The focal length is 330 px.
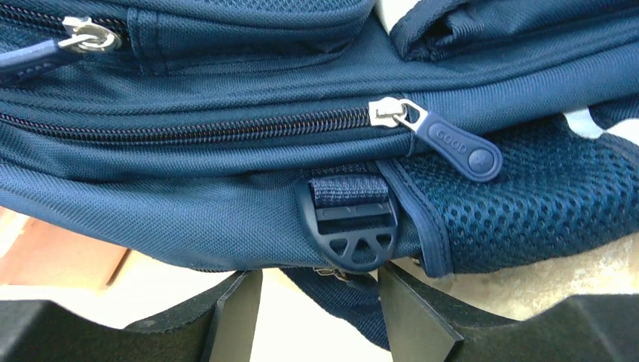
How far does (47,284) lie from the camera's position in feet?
1.047

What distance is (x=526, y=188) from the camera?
11.7 centimetres

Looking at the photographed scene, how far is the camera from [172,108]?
0.361 feet

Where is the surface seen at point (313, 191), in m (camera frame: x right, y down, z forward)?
(-0.004, 0.002, 0.116)

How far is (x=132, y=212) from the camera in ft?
0.363

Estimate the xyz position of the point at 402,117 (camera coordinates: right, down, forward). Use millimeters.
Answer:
(27, -24, 114)

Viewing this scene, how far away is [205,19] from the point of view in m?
0.102

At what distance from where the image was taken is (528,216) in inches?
4.41

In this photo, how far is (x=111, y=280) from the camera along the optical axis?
375 millimetres

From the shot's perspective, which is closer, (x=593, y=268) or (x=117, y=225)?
(x=117, y=225)

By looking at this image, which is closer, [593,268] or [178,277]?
[593,268]

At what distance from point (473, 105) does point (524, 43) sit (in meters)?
0.036

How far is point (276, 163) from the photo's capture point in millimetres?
115

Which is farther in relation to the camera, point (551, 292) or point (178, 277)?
point (178, 277)

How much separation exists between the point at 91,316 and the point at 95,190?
0.348 meters

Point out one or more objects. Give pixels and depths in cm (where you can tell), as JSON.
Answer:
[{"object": "dark plastic buckle", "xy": [353, 226], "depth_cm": 11.3}, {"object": "mesh pocket", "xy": [527, 204]}]

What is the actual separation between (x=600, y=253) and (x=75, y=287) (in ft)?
1.460

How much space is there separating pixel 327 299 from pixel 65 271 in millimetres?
324
